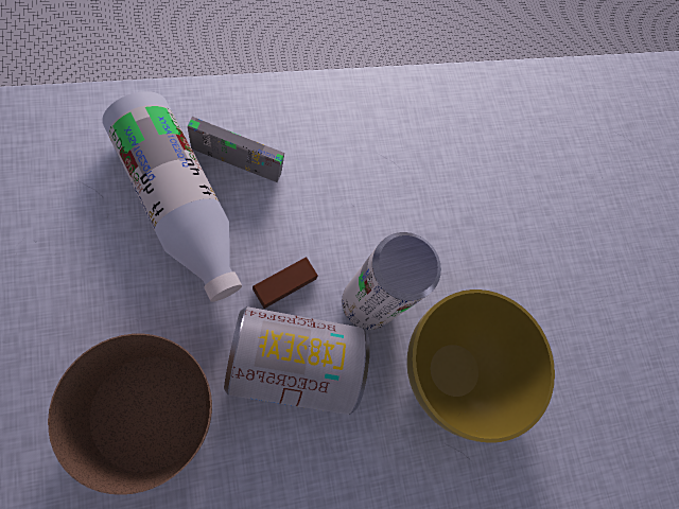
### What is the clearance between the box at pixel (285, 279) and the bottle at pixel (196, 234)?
0.6 inches.

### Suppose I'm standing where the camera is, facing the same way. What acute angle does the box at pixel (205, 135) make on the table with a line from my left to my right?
19°.

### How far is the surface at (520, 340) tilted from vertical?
20°.

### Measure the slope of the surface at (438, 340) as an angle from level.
40°.

